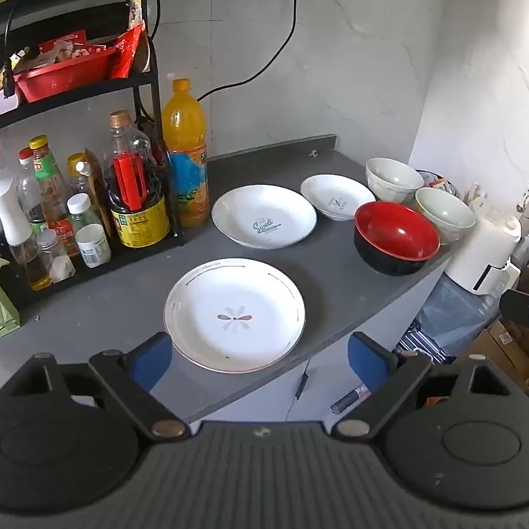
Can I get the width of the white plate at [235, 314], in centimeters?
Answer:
Around 20 cm.
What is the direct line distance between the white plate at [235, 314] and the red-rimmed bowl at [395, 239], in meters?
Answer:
Around 0.35 m.
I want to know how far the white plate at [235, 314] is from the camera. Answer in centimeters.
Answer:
Around 47 cm.
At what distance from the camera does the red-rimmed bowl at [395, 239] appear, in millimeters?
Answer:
Around 592 mm.
